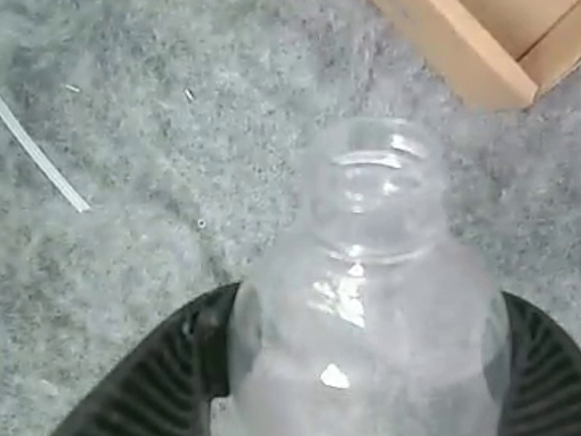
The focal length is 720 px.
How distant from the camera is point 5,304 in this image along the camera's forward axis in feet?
0.761

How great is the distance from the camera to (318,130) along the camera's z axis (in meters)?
0.227

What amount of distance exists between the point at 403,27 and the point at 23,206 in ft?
0.417

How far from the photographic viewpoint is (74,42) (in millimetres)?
222

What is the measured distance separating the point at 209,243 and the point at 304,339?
11.7 cm

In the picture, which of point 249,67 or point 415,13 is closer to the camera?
point 415,13

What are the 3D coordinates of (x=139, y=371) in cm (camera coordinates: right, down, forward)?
(-2.1, 2.2, 10.7)

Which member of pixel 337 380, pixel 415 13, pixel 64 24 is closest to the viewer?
pixel 337 380

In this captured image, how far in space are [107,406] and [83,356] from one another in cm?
14.3

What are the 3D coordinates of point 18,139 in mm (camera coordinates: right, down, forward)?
(-81, -24, 225)

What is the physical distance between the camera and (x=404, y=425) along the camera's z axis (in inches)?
4.54

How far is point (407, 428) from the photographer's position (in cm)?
11.5

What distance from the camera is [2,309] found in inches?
9.13

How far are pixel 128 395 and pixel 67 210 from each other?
136mm

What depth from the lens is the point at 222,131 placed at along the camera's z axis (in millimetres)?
227

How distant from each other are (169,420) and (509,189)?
164 millimetres

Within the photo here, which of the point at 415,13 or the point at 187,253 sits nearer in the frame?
the point at 415,13

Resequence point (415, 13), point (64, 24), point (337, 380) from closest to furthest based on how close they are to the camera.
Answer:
point (337, 380) < point (415, 13) < point (64, 24)

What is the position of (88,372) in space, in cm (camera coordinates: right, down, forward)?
(-6.3, 4.8, 23.6)

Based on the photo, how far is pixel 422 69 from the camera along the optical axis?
0.226 m

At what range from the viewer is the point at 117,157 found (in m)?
0.227

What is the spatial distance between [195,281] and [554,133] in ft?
0.416
